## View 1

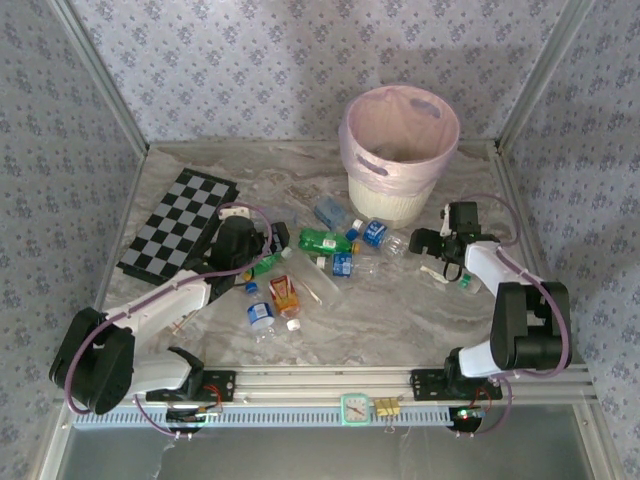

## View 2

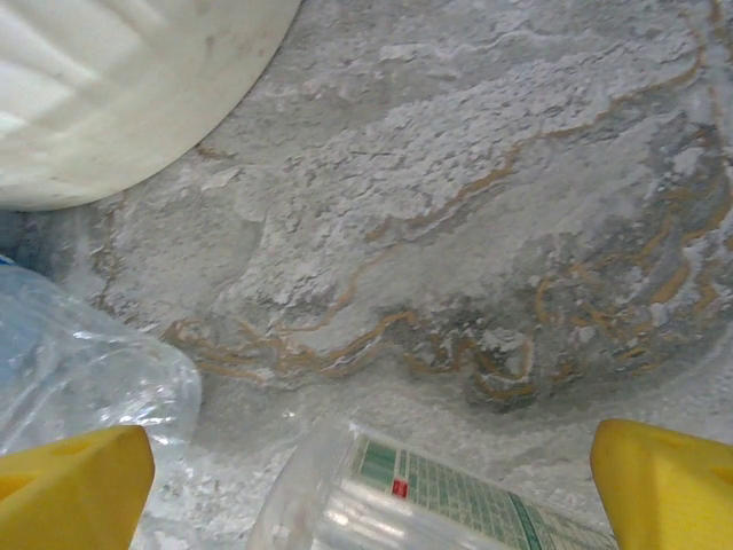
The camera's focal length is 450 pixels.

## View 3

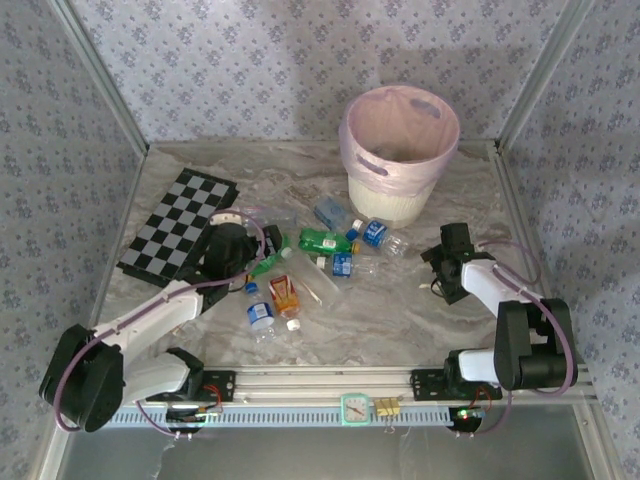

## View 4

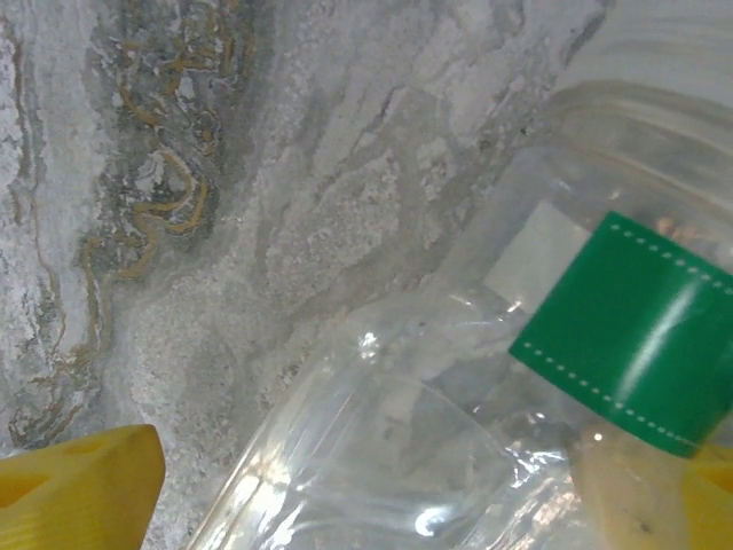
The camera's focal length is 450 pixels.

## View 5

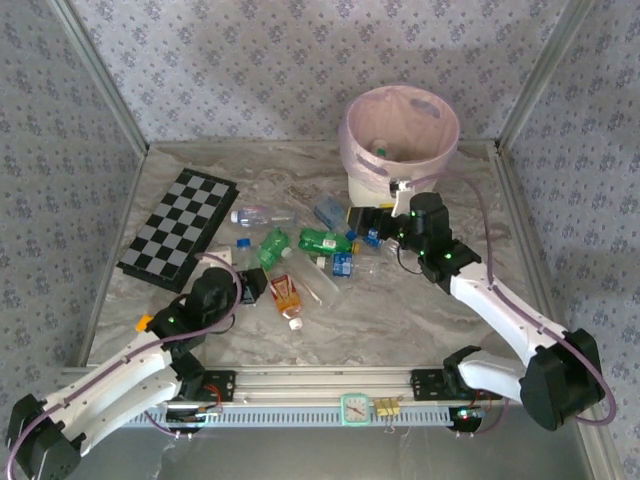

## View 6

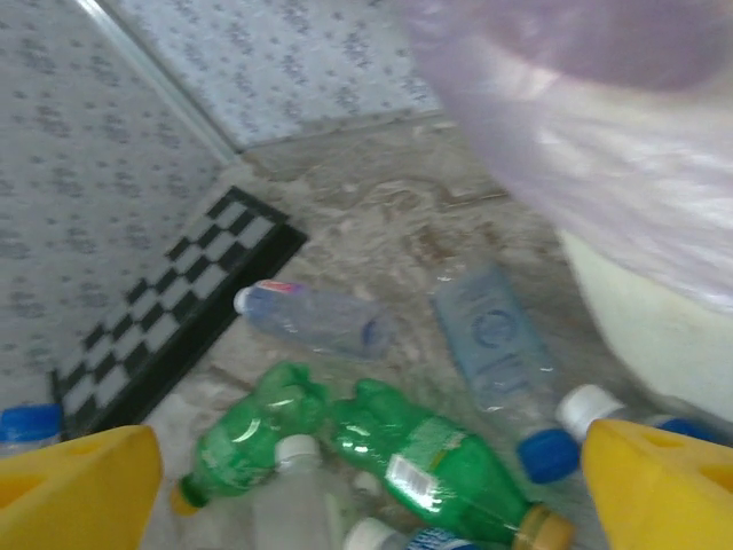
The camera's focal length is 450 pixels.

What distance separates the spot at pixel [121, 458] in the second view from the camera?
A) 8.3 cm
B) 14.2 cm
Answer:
A
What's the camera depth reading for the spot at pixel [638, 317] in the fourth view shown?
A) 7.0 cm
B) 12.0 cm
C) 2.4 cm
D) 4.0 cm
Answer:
A
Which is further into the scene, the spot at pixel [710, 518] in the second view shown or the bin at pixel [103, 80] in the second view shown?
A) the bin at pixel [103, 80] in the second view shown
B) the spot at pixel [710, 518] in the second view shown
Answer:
A
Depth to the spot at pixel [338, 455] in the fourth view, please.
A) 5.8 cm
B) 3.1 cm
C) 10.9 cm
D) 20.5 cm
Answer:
C
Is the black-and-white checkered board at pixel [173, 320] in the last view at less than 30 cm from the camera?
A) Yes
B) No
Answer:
B
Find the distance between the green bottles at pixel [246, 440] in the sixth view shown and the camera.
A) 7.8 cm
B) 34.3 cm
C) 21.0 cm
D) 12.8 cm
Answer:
B
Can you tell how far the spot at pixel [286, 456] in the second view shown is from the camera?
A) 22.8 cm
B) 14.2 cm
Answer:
B
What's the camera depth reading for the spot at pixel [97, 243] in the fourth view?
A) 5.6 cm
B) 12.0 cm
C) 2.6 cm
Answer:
B
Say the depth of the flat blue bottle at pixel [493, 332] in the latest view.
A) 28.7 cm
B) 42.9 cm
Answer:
A
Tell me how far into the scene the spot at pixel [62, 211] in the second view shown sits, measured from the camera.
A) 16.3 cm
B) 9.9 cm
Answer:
A
